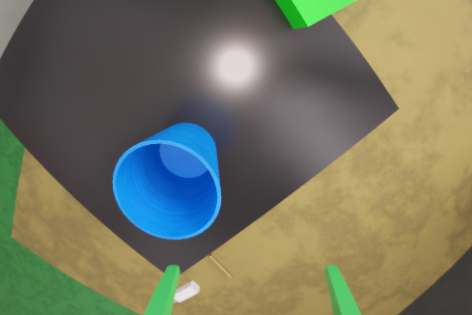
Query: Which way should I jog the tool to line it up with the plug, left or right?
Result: Left
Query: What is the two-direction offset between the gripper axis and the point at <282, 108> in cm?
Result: Right: 3.0 centimetres, up: 2.1 centimetres
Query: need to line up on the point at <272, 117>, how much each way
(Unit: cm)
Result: Right: 2.0 centimetres, up: 1.2 centimetres
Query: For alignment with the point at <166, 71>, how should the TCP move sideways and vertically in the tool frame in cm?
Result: Left: 8.5 centimetres, up: 6.2 centimetres
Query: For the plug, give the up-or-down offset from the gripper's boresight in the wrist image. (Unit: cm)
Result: Down: 22.7 centimetres
